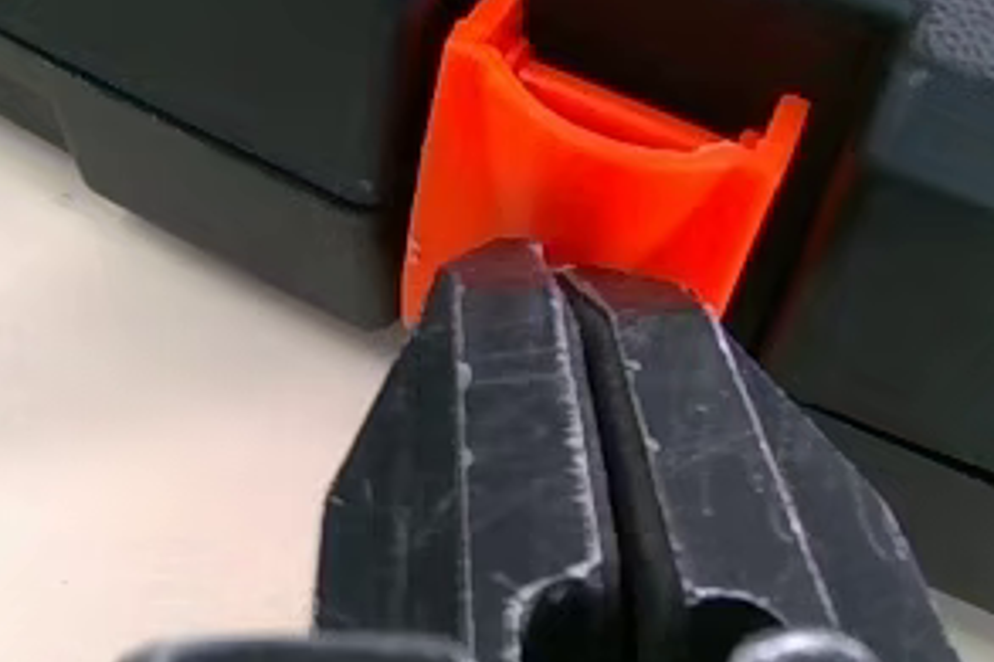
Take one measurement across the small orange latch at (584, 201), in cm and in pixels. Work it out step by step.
Actual span ≈ 2.8 cm
Endpoints: (424, 139), (744, 264)
Apparent span = sqrt((744 - 424)^2 + (264 - 139)^2) = 344 px
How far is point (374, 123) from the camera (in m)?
0.12
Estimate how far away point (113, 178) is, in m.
0.15
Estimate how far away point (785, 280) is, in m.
0.11
